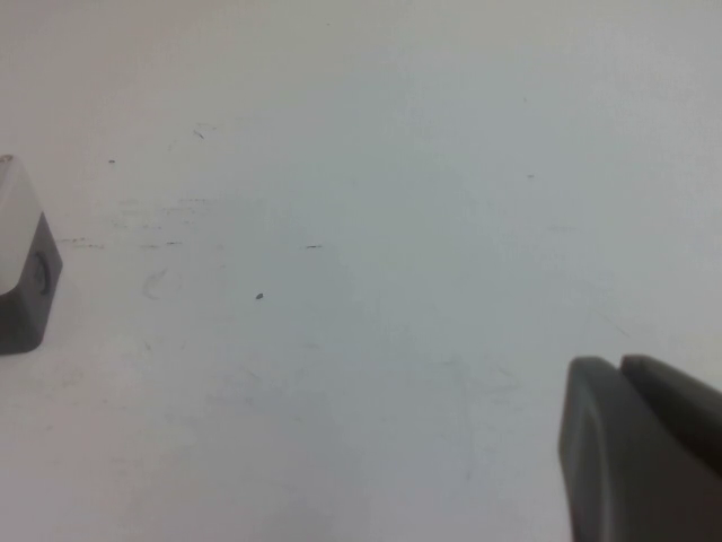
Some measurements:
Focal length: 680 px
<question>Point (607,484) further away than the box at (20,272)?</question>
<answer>No</answer>
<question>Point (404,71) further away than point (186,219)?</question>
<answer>Yes</answer>
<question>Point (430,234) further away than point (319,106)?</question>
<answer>No</answer>
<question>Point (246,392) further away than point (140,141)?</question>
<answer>No</answer>
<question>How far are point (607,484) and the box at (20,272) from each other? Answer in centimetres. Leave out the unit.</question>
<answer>30</answer>
